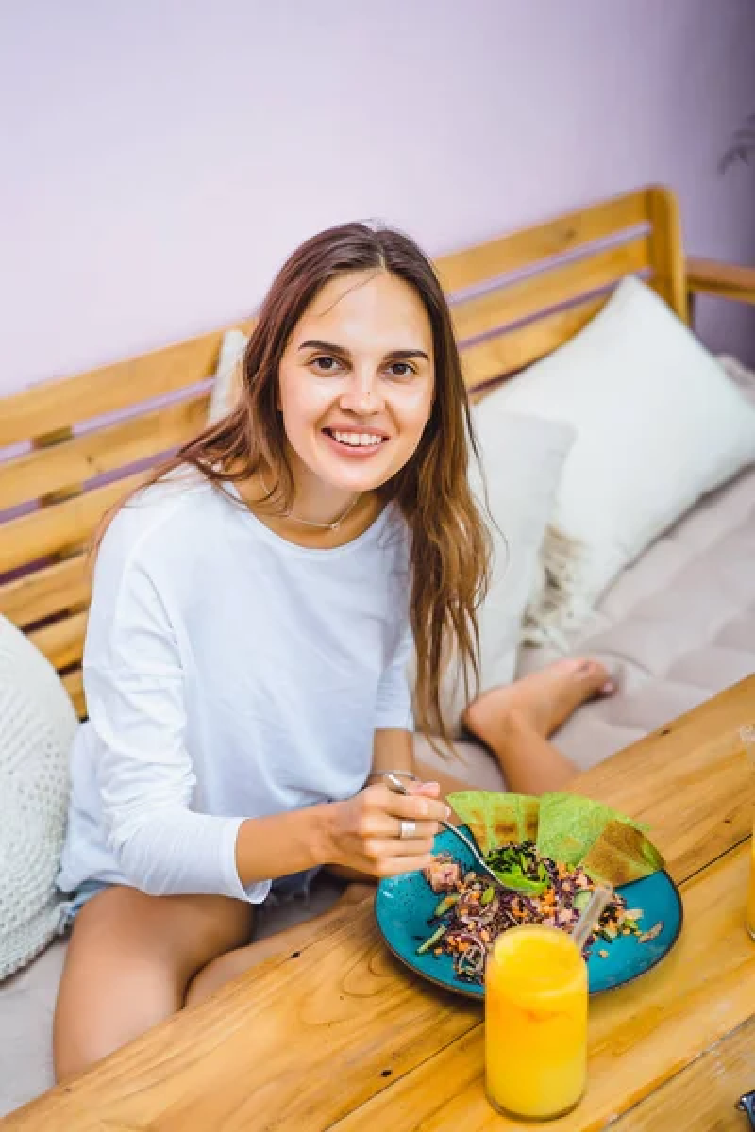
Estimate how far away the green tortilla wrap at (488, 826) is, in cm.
134.9
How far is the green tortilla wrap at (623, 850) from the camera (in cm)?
128.5
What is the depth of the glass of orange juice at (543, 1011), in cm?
101.8
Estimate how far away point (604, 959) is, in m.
1.216
